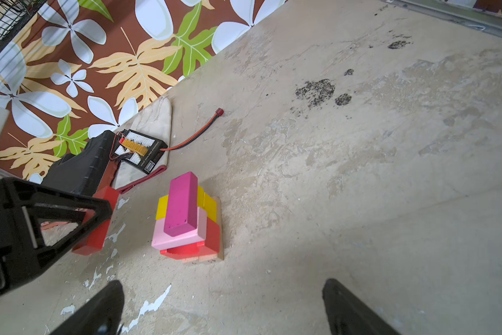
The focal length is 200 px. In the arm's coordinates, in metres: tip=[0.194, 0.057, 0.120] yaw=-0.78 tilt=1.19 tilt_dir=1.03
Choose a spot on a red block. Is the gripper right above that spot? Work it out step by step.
Red block: pixel (209, 247)
Going straight down, the gripper lands at: (287, 315)
Error right in the image: about -0.058 m
Error up in the image: about 0.055 m
Image right, in the arm's axes = (cos(yaw), sin(yaw)) = (cos(-0.78), sin(-0.78)) = (0.711, -0.703)
Image up, in the arm's axes = (-sin(yaw), cos(yaw)) = (0.703, 0.711)
Move = error right * image right + error up * image up = -0.058 * (0.711, -0.703) + 0.055 * (0.703, 0.711) = (-0.003, 0.080) m
Target = tip + move = (0.194, 0.057) + (-0.003, 0.080) = (0.191, 0.137) m
Distance to move = sqrt((-0.003)^2 + 0.080^2) = 0.080 m
Lined up (within 0.02 m)? 0.080 >= 0.02, so no
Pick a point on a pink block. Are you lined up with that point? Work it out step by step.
Pink block: pixel (181, 203)
Going straight down, the gripper lands at: (287, 315)
Error right in the image: about -0.065 m
Error up in the image: about 0.084 m
Image right, in the arm's axes = (cos(yaw), sin(yaw)) = (cos(-0.78), sin(-0.78)) = (0.711, -0.703)
Image up, in the arm's axes = (-sin(yaw), cos(yaw)) = (0.703, 0.711)
Move = error right * image right + error up * image up = -0.065 * (0.711, -0.703) + 0.084 * (0.703, 0.711) = (0.013, 0.105) m
Target = tip + move = (0.194, 0.057) + (0.013, 0.105) = (0.207, 0.162) m
Distance to move = sqrt(0.013^2 + 0.105^2) = 0.106 m
Lined up (within 0.02 m)? 0.106 >= 0.02, so no
